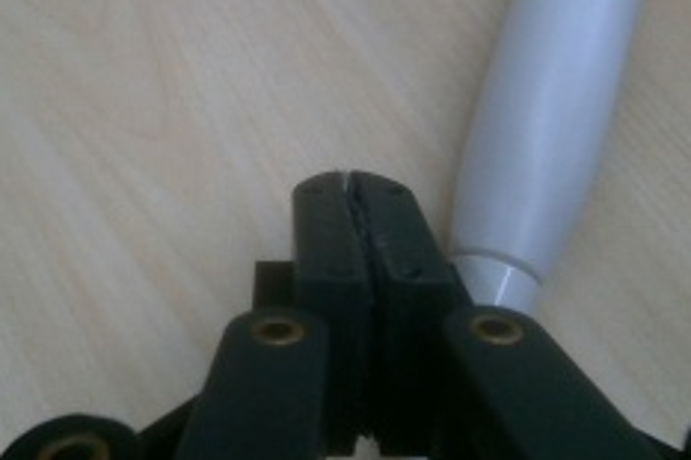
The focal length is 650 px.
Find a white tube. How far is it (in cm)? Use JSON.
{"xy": [556, 78], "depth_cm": 12.1}
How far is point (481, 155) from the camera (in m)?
0.123
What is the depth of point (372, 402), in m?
0.077
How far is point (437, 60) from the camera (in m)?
0.147
